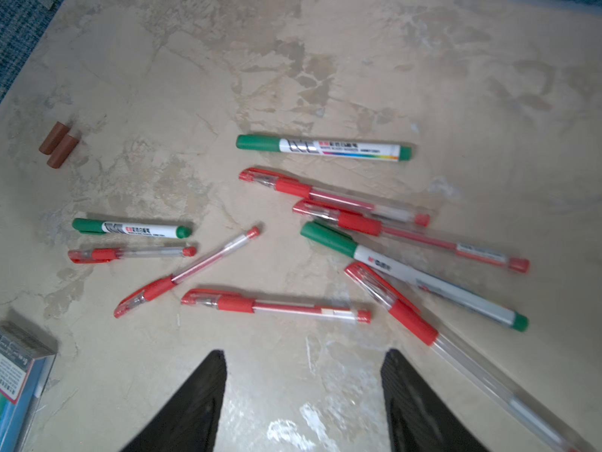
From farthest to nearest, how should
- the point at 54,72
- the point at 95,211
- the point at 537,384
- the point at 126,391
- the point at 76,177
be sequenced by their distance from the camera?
the point at 54,72 → the point at 76,177 → the point at 95,211 → the point at 126,391 → the point at 537,384

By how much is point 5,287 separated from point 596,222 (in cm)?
53.4

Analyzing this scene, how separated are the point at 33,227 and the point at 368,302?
383mm

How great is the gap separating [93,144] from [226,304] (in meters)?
0.256

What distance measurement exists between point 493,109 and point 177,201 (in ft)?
0.865

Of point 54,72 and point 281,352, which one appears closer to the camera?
point 281,352

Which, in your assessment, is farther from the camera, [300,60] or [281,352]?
[300,60]

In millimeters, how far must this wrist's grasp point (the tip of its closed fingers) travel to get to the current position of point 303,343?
92

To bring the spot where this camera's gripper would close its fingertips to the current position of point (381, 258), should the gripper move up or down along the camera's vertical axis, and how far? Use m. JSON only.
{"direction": "up", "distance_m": 0.029}

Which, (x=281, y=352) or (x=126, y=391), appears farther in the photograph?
(x=126, y=391)

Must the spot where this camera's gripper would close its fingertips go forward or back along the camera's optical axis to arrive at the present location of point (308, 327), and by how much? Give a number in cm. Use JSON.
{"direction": "forward", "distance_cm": 8.8}

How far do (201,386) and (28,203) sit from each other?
0.391 meters

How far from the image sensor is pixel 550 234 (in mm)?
149

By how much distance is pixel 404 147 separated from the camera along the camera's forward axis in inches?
6.99

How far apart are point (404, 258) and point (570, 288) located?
0.089m

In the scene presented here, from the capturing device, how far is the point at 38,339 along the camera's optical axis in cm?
26.4

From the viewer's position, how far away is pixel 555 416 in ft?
0.440

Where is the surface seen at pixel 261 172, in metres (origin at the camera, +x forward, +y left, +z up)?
(0.212, 0.033, 0.042)

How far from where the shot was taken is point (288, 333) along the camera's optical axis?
0.187 m

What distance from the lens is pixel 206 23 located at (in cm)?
27.9

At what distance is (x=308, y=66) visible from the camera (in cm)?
22.6

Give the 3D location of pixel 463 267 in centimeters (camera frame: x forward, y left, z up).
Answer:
(16.0, -10.3, -2.4)

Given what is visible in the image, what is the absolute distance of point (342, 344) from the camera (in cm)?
17.4

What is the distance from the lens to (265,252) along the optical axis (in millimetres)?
204

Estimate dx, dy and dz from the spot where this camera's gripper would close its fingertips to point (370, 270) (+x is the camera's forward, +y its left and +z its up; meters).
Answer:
(0.074, -0.046, 0.022)

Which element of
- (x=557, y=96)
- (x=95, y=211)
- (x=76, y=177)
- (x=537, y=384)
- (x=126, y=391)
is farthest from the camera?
(x=76, y=177)

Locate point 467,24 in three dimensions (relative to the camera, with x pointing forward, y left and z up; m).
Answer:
(0.189, -0.126, 0.143)
